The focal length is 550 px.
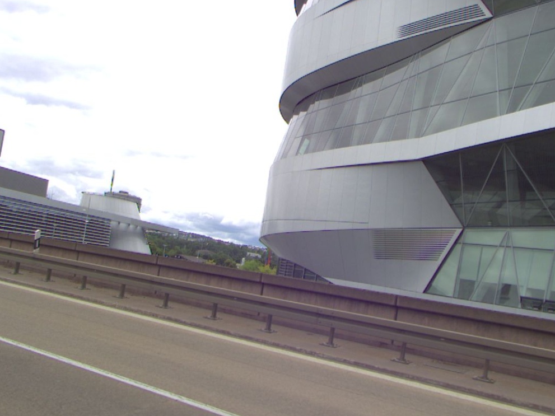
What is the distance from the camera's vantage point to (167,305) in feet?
38.9

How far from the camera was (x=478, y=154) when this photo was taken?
35.9 meters

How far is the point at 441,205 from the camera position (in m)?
38.2

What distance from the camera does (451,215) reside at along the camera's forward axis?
37.7m

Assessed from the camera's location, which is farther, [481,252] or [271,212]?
[271,212]

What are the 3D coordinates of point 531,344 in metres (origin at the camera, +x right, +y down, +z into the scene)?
(4.19, 2.16, 8.99)

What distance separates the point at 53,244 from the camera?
604 inches

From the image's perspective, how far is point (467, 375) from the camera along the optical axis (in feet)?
28.1

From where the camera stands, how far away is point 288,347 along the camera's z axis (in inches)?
363

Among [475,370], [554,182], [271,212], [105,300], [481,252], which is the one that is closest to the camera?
[475,370]

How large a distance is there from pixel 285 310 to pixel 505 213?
28.9 metres

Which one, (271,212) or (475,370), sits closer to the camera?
(475,370)

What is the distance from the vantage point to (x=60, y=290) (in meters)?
12.6

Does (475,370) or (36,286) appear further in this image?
(36,286)

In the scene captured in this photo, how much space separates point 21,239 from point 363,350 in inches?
439

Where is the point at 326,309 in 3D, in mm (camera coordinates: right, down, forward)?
(985, 1976, 10978)

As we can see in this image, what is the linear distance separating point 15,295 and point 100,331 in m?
3.73

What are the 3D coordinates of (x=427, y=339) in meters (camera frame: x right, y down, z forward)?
(2.37, 2.00, 8.60)

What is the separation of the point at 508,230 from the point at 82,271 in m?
29.4

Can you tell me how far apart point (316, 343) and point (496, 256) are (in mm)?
28915

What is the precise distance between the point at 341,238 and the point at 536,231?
15.4 metres

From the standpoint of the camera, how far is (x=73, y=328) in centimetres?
841

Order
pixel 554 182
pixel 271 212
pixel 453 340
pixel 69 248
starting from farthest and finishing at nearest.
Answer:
1. pixel 271 212
2. pixel 554 182
3. pixel 69 248
4. pixel 453 340
